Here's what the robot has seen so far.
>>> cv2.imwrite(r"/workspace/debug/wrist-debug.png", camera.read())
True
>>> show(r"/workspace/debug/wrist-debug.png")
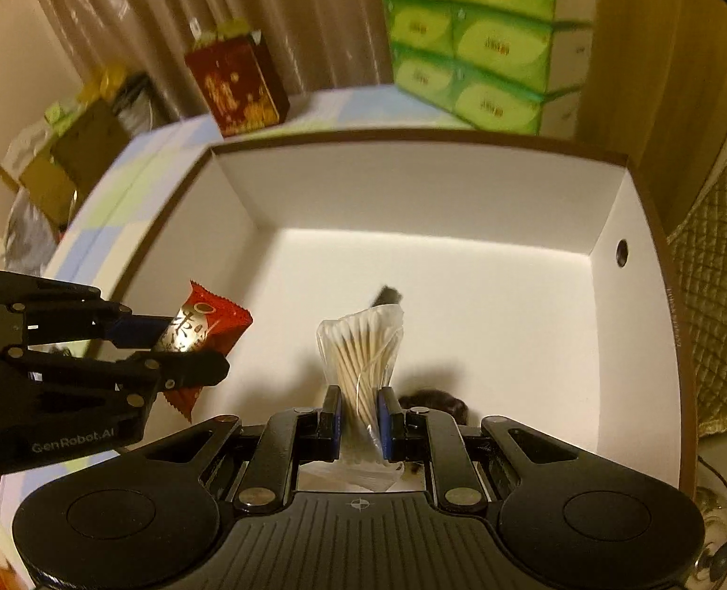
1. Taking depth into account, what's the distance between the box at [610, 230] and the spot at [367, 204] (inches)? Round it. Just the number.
8
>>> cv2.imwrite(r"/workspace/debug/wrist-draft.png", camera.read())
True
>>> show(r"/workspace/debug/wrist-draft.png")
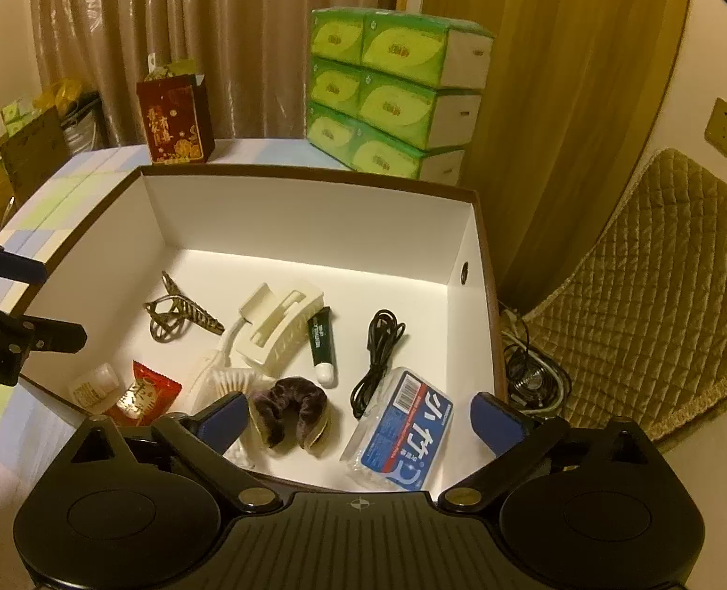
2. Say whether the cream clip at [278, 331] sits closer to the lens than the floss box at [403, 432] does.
no
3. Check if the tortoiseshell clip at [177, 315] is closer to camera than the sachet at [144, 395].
no
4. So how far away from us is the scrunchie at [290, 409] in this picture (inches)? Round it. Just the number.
9
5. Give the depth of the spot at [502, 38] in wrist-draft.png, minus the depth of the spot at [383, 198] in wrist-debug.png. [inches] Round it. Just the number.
5
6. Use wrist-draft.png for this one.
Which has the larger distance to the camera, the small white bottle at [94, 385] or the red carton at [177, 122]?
red carton
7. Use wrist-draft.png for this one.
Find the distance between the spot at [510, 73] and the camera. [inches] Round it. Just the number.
18
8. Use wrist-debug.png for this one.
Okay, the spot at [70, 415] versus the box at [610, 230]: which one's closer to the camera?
spot at [70, 415]
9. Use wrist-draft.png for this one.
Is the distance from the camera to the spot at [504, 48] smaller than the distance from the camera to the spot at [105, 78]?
yes
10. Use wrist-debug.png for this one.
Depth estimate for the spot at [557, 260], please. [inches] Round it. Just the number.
11
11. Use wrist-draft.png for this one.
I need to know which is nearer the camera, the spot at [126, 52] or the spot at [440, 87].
spot at [440, 87]
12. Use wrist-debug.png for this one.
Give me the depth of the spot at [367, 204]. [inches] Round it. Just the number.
12
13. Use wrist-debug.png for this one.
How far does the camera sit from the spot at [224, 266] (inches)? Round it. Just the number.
12
